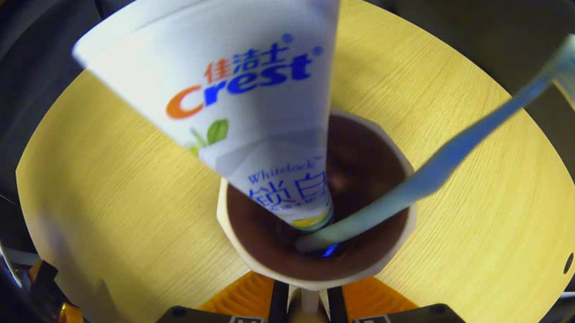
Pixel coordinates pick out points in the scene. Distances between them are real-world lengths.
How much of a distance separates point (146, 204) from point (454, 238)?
30.3 cm

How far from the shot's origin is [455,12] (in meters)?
0.179

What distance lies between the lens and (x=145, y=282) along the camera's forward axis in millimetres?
162

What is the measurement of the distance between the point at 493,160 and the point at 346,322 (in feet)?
0.862

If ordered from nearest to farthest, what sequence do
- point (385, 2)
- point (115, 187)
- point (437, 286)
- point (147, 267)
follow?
point (437, 286) → point (147, 267) → point (115, 187) → point (385, 2)

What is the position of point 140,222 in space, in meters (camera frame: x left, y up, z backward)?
(0.148, -0.069, -0.183)

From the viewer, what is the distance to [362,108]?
21.2cm

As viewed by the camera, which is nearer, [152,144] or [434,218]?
[434,218]

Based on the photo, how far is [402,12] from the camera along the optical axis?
262mm

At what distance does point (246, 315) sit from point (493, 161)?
0.292m

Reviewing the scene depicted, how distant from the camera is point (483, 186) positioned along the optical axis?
6.96 inches

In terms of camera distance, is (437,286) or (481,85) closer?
(437,286)

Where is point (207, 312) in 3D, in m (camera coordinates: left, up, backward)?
(0.035, -0.071, -0.070)

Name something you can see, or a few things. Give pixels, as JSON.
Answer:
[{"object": "toothbrush", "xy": [451, 153]}, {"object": "toothpaste", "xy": [237, 76]}]

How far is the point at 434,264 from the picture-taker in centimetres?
15.6

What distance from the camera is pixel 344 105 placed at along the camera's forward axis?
21.4cm

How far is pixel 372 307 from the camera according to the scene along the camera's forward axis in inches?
2.86

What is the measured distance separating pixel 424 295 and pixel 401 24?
0.416m
